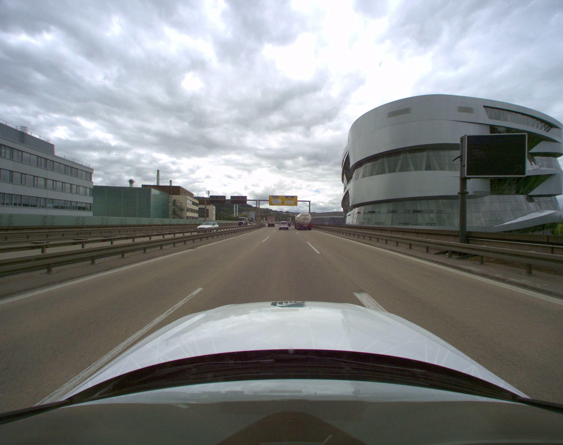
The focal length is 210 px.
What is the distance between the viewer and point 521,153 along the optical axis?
7855mm

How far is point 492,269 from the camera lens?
20.1 feet

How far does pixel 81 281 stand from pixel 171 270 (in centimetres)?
217

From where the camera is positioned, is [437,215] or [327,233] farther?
[437,215]

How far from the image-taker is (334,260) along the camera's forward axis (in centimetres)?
821

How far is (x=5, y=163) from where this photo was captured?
107 feet

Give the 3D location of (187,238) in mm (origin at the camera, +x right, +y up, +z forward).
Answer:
(-6402, -1143, 13781)

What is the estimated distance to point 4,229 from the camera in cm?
1664

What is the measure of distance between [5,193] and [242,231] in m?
37.3

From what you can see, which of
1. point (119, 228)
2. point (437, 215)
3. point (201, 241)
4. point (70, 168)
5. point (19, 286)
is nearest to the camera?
point (19, 286)

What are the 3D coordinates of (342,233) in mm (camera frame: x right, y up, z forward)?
(6592, -1336, 24147)

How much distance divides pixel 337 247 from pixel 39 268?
40.1ft

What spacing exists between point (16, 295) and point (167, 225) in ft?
127

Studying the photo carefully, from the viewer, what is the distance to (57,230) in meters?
20.4

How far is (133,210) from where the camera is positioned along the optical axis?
79.4 m

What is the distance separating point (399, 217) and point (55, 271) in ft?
219

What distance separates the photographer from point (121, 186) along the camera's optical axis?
258 feet

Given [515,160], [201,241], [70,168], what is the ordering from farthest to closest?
[70,168] → [201,241] → [515,160]

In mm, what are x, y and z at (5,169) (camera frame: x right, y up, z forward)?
(-43471, 7947, 32720)

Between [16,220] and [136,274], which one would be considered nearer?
[136,274]

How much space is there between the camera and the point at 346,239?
58.9ft

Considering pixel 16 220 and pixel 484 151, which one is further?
pixel 16 220

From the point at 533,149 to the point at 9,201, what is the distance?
59137 mm
